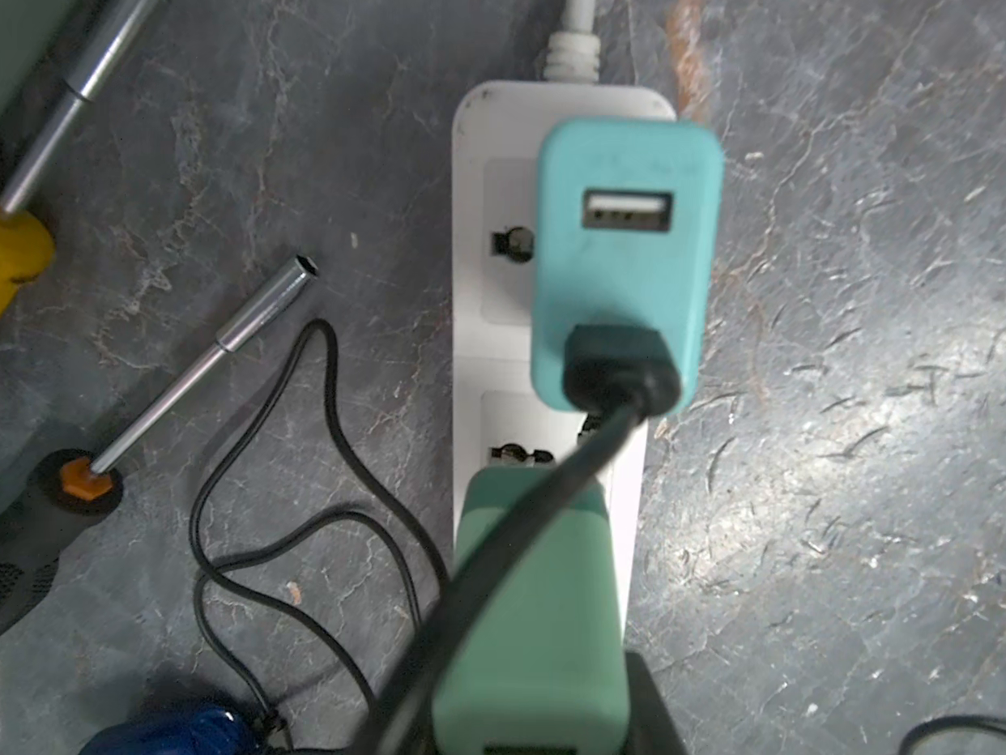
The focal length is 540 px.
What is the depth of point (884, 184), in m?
0.138
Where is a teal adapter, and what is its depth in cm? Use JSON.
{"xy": [628, 175], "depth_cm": 7.3}
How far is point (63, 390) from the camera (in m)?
0.177
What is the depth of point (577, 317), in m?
0.080
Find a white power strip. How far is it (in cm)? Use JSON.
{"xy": [509, 114], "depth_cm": 11.3}
